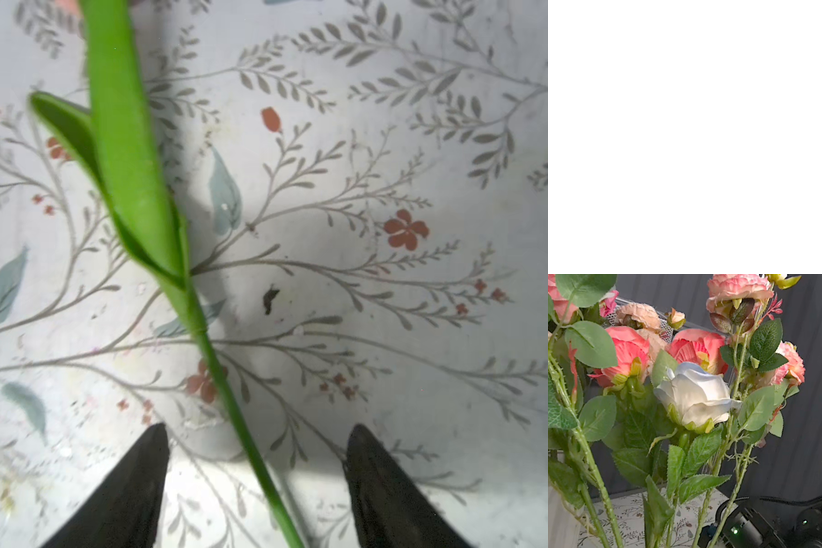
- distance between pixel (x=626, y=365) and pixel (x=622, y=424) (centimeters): 6.6
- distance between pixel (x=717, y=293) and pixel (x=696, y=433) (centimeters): 15.0
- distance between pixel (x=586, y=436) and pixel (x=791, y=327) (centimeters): 79.4
